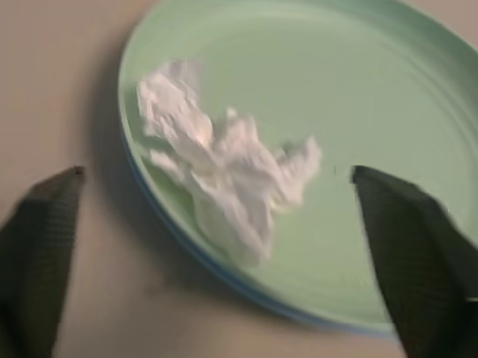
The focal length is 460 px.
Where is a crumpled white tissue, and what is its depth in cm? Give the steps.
Position in the image: (222, 163)
Edge pixels: (143, 124), (289, 209)
Apparent span = √((289 - 143)² + (209 - 124)²) = 169 px
Real span ≈ 7.4 cm
Depth = focal length × real span / apparent span = 460 × 7.4 / 169 = 20.1 cm
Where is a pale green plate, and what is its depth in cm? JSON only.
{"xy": [419, 121], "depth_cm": 23.9}
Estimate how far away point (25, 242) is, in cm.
8.7
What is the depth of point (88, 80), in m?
0.24
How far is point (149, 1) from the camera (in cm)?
27.7
